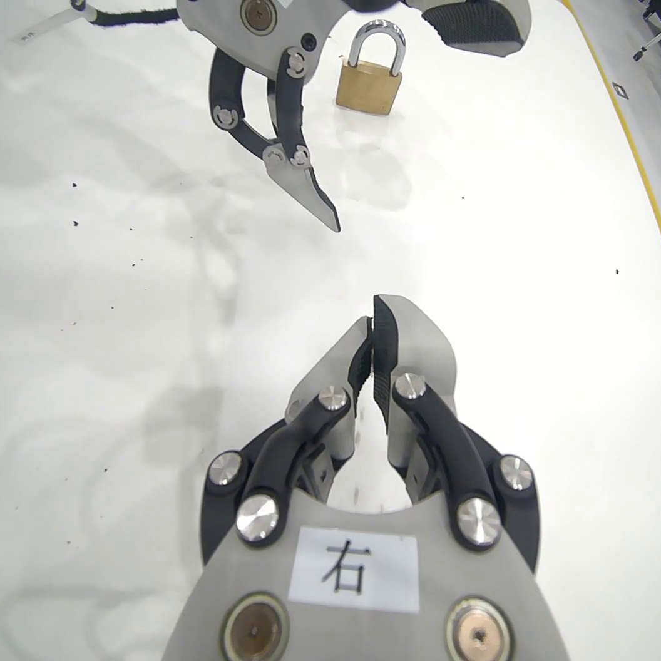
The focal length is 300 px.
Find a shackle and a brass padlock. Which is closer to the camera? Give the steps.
Shackle: pixel (378, 26), depth ≈ 18.5 cm
Brass padlock: pixel (367, 88), depth ≈ 22.3 cm
Compare the depths: 18.5 < 22.3
Answer: shackle
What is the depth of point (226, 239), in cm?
18.9
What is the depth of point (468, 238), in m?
0.23
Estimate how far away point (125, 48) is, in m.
0.21
